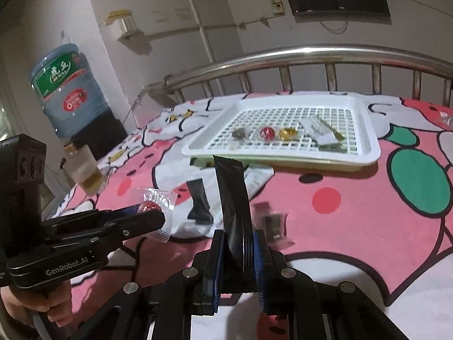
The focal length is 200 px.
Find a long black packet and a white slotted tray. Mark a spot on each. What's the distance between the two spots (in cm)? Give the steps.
Long black packet: pixel (237, 220), depth ≈ 12.1 cm
White slotted tray: pixel (346, 113), depth ≈ 33.3 cm
Offset across the image ≈ 27.8 cm
Depth offset = 33.3 - 12.1 = 21.2 cm
Distance = sqrt(offset across the image^2 + depth offset^2) = sqrt(27.8^2 + 21.2^2) = 35.0 cm
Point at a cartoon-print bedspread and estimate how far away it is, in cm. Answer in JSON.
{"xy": [357, 240], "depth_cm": 16.2}
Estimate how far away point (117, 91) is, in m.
0.598
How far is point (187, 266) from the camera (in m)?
0.196
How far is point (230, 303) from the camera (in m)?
0.154
